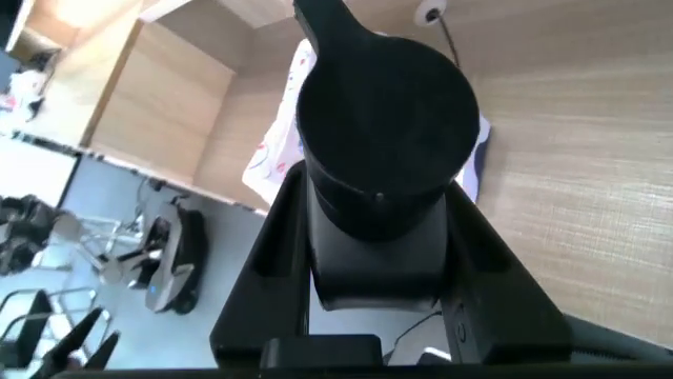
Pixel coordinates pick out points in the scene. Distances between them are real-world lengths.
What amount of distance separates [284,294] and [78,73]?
1.352m

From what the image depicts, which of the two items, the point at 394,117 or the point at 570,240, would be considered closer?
the point at 394,117

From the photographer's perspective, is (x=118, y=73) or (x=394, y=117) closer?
(x=394, y=117)

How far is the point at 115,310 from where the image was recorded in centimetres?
271.7

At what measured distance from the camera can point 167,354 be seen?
2.058m

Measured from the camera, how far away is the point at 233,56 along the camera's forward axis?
93.1 cm

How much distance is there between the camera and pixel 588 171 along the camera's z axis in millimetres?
358

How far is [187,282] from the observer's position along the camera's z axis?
2053mm

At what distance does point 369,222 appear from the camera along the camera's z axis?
0.072 metres

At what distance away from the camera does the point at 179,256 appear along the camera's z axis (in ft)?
6.550

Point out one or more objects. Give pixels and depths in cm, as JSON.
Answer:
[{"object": "round black cap", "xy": [384, 116], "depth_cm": 6.3}]

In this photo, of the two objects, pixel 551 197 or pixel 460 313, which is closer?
pixel 460 313

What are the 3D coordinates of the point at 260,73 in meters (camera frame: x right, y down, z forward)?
(-0.197, -0.300, 0.887)

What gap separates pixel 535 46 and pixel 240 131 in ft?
2.137

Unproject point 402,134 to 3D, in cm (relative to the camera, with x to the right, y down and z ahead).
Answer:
(1.2, -1.0, 6.1)

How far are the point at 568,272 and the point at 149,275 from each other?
2280 mm

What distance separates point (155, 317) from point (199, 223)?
0.740 m

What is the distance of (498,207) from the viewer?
404 millimetres
